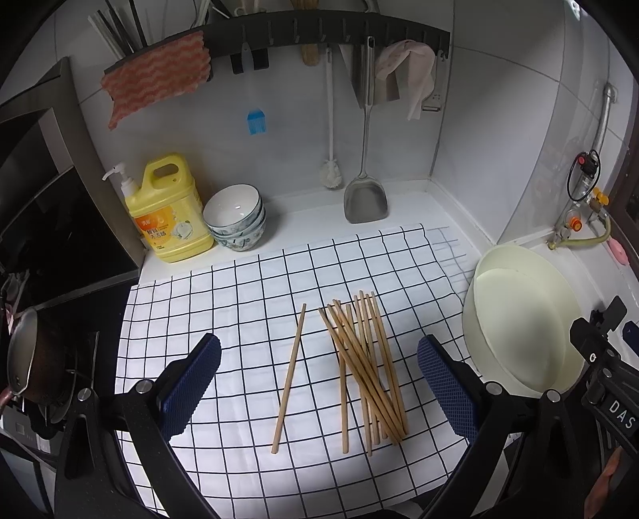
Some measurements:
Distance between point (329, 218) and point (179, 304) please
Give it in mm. about 360 mm
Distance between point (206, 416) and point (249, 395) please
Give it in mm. about 77 mm
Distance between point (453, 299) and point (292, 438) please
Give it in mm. about 342 mm
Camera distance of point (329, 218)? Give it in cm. about 53.3 cm
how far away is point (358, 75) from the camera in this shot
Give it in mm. about 309 mm
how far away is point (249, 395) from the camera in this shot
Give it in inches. about 11.9 in
